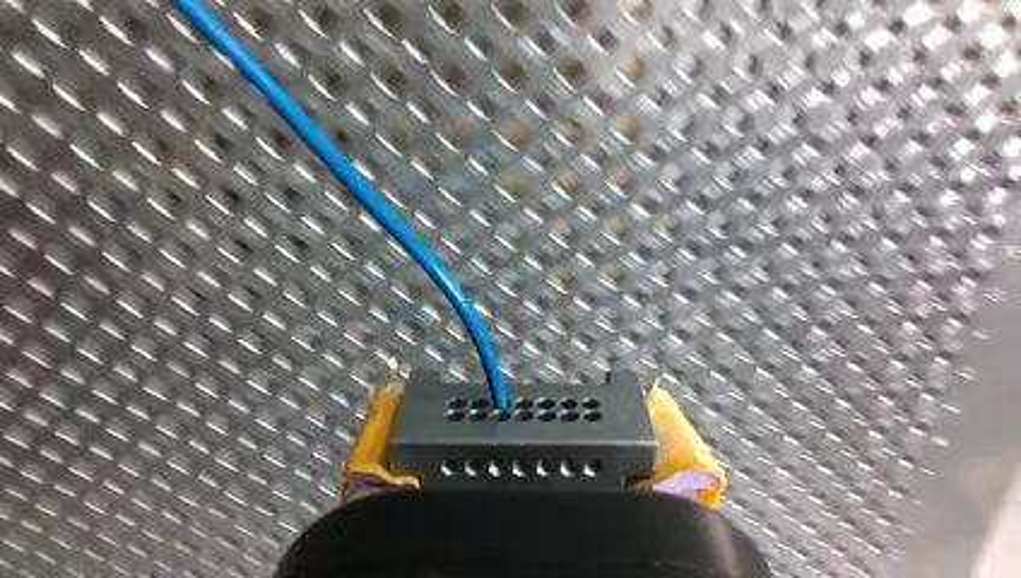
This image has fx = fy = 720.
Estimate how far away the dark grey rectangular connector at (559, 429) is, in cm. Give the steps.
Actual size ≈ 4.0 cm
Edges: (396, 429), (651, 429)
Size in pixels = 651 - 396 = 255 px
Depth = focal length × actual size / size in pixels = 720 × 4.0 / 255 = 11.3 cm
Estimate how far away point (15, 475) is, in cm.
30.7
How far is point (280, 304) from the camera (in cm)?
27.8
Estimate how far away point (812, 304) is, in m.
0.30
